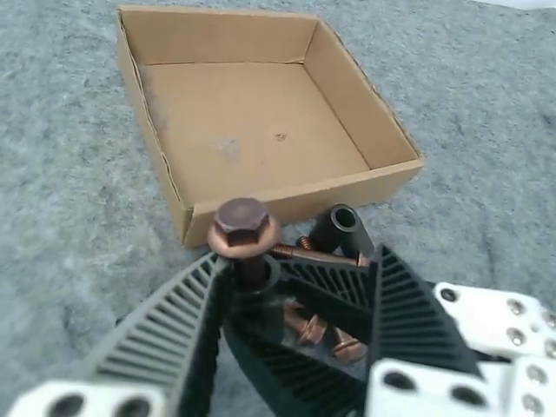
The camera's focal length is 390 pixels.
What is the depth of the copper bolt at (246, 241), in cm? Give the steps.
Physical span ~ 1.9 cm
Endpoints: (227, 257), (275, 218)
Span in the image = sqrt((275 - 227)**2 + (257 - 218)**2) = 62 px
Distance from the camera = focal length * physical span / span in the image = 390 * 1.9 / 62 = 12.0 cm
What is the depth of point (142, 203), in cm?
21.9
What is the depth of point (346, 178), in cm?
23.0
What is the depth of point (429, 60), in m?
0.43
